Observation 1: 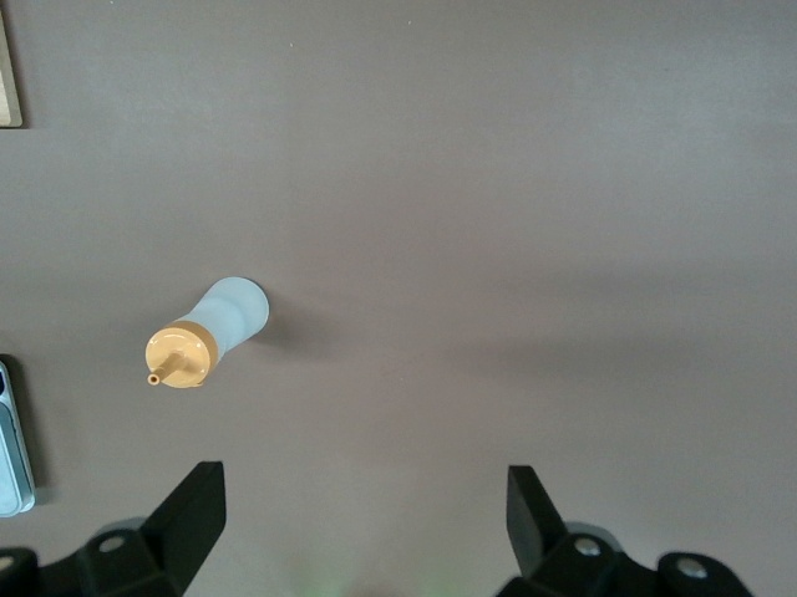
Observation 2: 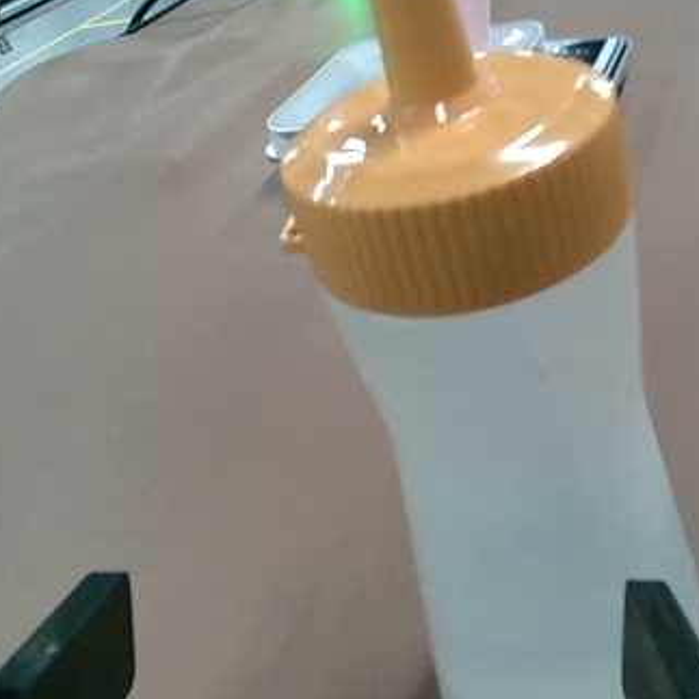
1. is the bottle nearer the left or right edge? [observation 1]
Left.
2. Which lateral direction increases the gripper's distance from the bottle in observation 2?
Left.
